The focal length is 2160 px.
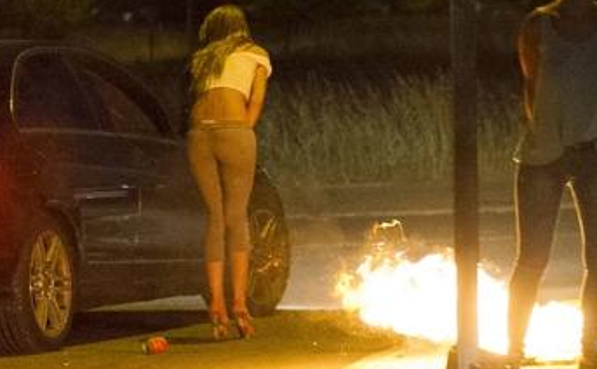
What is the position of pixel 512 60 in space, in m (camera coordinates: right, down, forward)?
(5.99, -3.48, 60.71)

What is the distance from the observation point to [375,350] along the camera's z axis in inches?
438

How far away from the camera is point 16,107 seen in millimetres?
10946

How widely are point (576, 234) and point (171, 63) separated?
42057 mm

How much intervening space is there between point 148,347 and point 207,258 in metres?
0.81

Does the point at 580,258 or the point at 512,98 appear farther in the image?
the point at 512,98

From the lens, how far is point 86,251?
11.2 meters

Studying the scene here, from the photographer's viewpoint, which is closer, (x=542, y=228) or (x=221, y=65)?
(x=542, y=228)

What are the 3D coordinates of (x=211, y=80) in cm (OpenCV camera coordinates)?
(-46, -55, 1150)

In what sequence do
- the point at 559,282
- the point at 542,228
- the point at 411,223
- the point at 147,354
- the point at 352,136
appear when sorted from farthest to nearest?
1. the point at 352,136
2. the point at 411,223
3. the point at 559,282
4. the point at 147,354
5. the point at 542,228

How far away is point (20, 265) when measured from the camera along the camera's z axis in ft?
34.5

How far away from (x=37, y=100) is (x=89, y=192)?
21.7 inches

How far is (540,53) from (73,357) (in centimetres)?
318

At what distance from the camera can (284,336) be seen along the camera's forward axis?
38.6 ft

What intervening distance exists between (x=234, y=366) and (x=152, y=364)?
0.42 m

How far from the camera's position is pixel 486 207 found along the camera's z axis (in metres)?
21.1

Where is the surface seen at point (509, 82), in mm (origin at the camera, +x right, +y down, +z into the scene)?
(4775, -2310, 49218)

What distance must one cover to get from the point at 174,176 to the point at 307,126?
46.7 ft

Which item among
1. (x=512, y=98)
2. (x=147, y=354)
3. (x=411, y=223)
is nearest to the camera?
(x=147, y=354)

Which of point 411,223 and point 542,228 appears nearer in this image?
point 542,228

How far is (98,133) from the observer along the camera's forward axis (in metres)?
11.5

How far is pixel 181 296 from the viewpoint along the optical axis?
13150 millimetres

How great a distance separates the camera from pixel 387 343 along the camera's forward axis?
11425 millimetres
